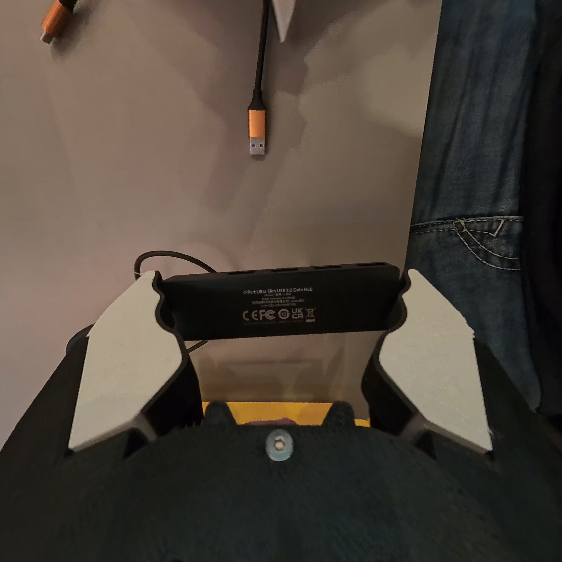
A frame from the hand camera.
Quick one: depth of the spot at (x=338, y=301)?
approx. 4.2 in
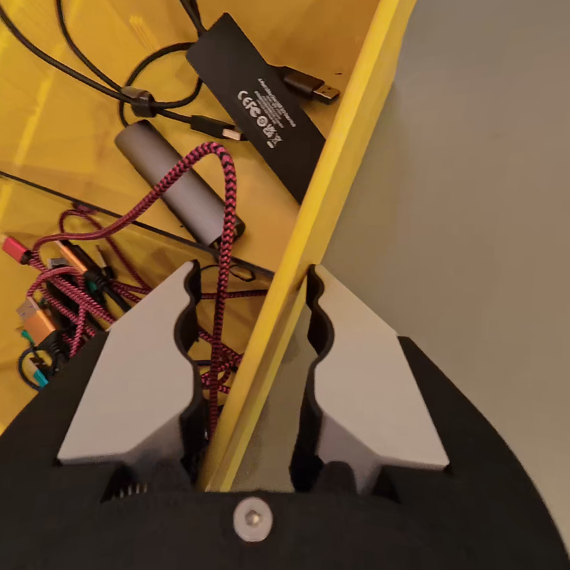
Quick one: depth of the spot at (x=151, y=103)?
approx. 7.7 in
